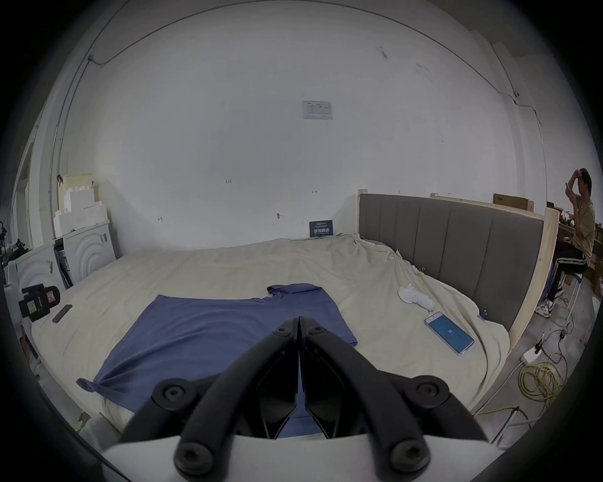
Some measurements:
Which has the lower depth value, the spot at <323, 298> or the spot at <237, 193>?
The spot at <323, 298>.
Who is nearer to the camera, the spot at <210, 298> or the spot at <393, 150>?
The spot at <210, 298>.
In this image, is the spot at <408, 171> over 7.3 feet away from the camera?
No.
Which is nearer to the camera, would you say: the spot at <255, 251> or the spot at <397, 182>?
The spot at <255, 251>.
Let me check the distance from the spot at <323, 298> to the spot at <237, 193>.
~3.3 feet.
